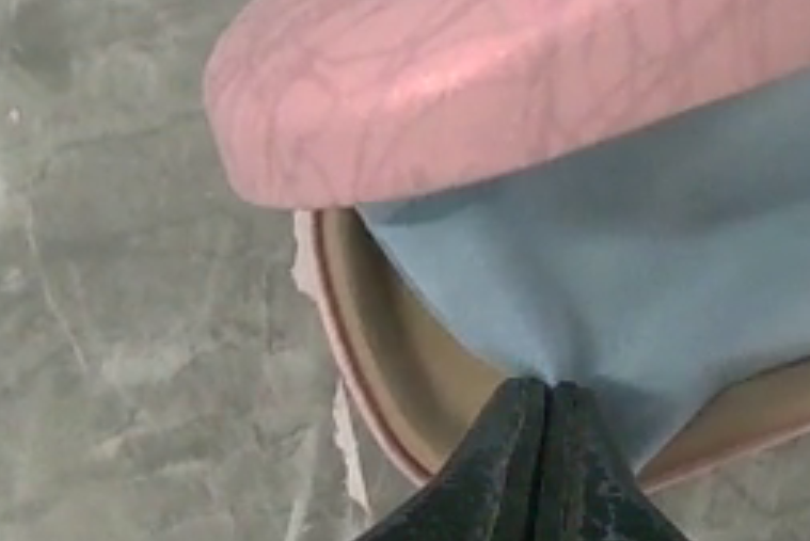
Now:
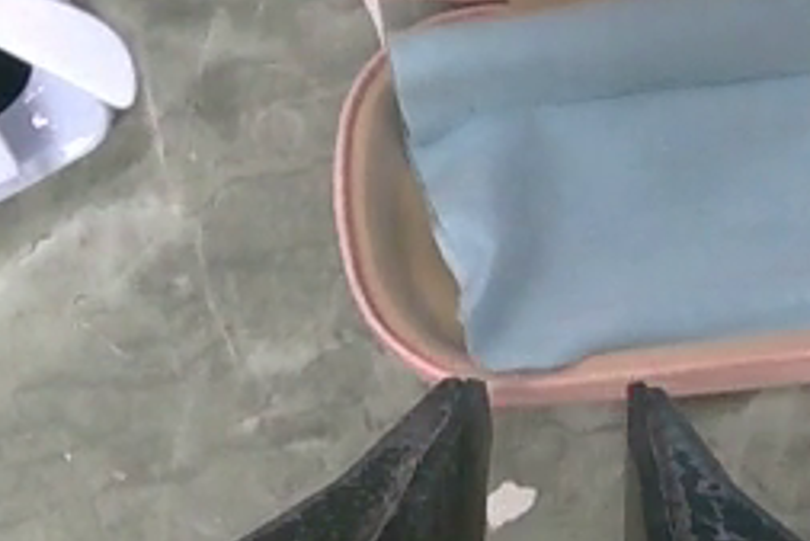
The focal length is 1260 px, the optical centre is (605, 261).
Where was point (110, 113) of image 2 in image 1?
out of view
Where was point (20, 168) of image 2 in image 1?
out of view
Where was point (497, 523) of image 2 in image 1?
out of view
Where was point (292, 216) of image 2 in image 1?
[148, 187]
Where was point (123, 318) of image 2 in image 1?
out of view
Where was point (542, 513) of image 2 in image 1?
hidden
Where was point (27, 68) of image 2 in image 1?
out of view
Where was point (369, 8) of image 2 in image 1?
out of view
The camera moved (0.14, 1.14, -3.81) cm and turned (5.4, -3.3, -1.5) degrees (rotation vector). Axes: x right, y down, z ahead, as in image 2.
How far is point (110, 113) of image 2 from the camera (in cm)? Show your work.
Match in image 1: out of view, so can't triangulate
Depth by eye ≈ 18.5 cm
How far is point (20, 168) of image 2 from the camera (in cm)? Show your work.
Match in image 1: out of view, so can't triangulate
Depth by eye ≈ 17.4 cm
